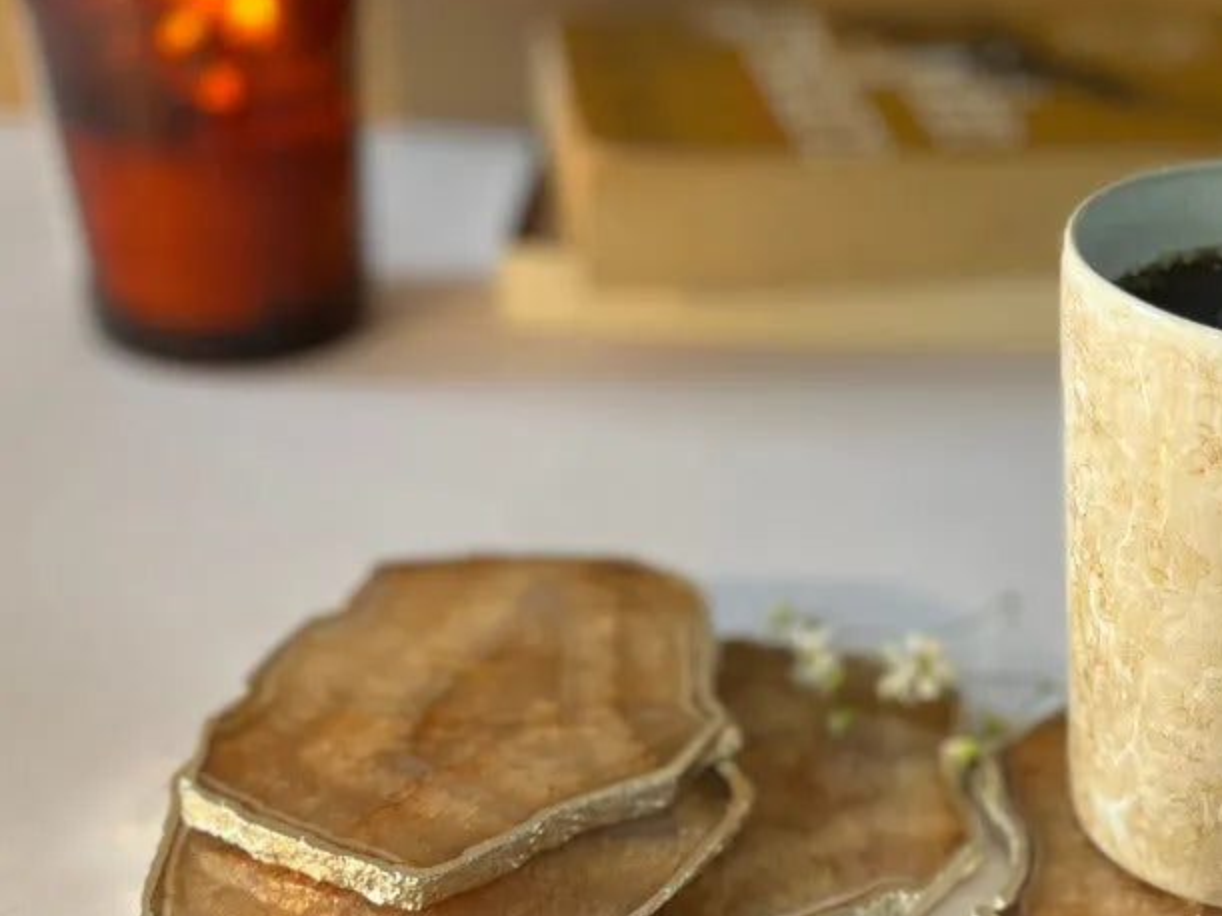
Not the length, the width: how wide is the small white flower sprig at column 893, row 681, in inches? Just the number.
0.9
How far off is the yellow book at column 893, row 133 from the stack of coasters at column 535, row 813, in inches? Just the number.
10.3
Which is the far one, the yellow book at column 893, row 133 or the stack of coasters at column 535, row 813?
yellow book
